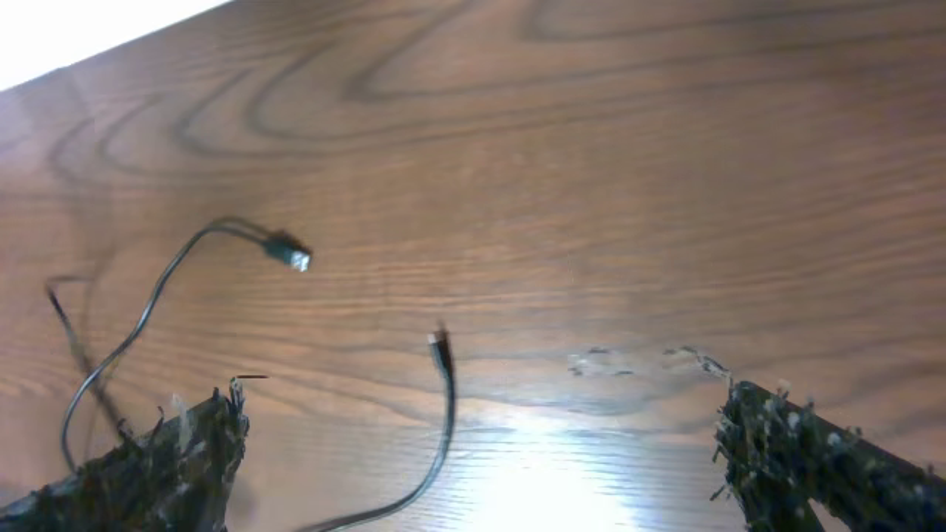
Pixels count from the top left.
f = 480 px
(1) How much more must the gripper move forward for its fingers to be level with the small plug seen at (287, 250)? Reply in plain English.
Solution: Something like 0.275 meters.
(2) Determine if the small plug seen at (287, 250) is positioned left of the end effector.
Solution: Yes
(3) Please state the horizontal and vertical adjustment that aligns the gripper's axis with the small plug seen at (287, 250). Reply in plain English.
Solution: Shift 0.144 meters to the left and 0.076 meters down.
